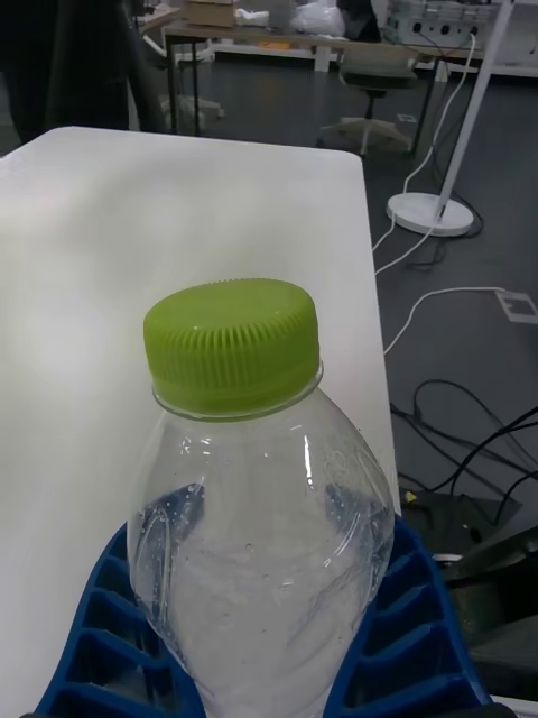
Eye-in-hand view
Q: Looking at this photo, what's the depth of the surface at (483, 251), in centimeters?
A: 214.4
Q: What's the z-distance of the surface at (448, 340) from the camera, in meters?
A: 1.620
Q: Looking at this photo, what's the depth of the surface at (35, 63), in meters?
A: 1.408
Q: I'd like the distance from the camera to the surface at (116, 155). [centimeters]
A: 76.1
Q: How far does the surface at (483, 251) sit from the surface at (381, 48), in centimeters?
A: 119.1
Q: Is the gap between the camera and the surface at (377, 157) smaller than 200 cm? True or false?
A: false
